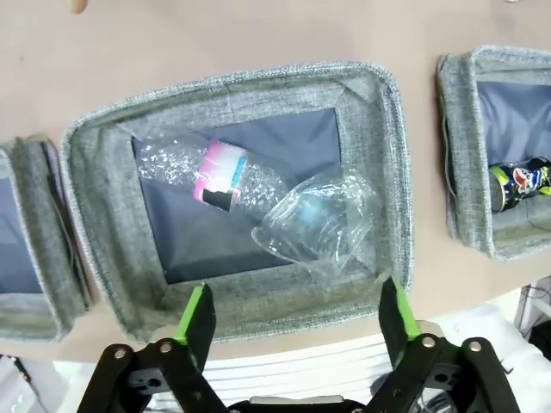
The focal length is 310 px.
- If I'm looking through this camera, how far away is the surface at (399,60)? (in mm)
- 290 millimeters
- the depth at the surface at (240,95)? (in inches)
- 11.0 inches
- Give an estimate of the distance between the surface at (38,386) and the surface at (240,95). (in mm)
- 2406 millimeters
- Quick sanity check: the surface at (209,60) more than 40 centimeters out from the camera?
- nope
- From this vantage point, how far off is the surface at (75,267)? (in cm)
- 31.1 centimeters
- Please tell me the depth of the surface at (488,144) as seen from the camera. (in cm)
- 30.8 centimeters
